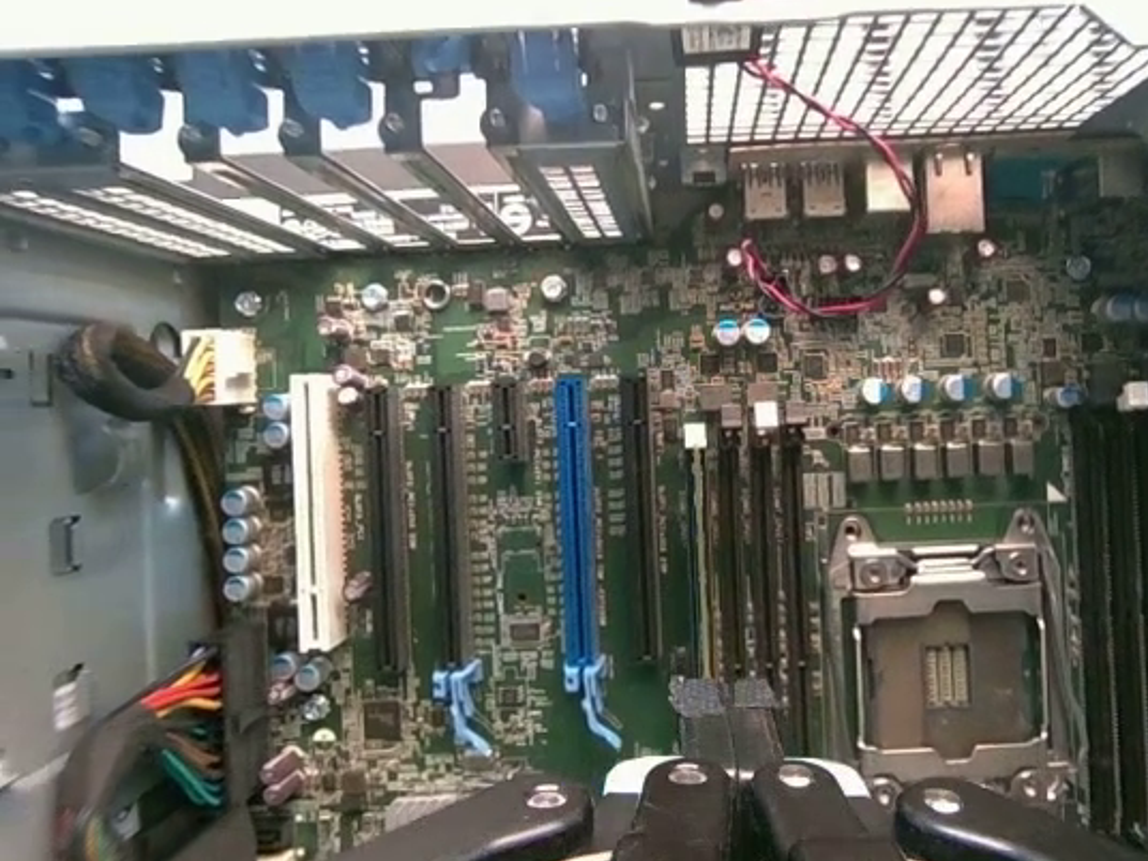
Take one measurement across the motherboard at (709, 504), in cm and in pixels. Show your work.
Real size ≈ 27.6 cm
Endpoints: (225, 521), (1079, 492)
Apparent size = √((1079 - 225)² + (521 - 492)²) = 854 px
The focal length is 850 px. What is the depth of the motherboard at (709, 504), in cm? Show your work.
Distance from the camera = focal length × real size / apparent size = 850 × 27.6 / 854 = 27.5 cm
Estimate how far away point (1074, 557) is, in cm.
27.4
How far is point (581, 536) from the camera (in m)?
0.267
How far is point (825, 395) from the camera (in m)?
0.276
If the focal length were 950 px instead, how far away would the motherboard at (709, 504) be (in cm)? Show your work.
Distance from the camera = focal length × real size / apparent size = 950 × 27.6 / 854 = 30.7 cm
